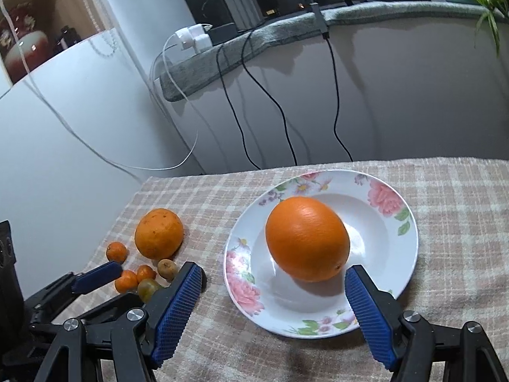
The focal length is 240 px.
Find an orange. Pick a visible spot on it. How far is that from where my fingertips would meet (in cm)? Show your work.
Where the fingertips would meet: at (273, 271), depth: about 12.9 cm
Orange: at (307, 238), depth: about 16.6 cm
Ahead = object depth - fingertip depth = 16.6 - 12.9 = 3.7 cm
Right of the fingertips: about 2.4 cm
Down from the fingertips: about -1.3 cm
Distance = sqrt(ahead^2 + right^2 + down^2) = sqrt(3.7^2 + 2.4^2 + (-1.3)^2) = 4.6 cm
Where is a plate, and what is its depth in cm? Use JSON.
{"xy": [406, 232], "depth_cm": 17.8}
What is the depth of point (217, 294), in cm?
24.0
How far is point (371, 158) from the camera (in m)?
0.490
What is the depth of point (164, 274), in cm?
26.5
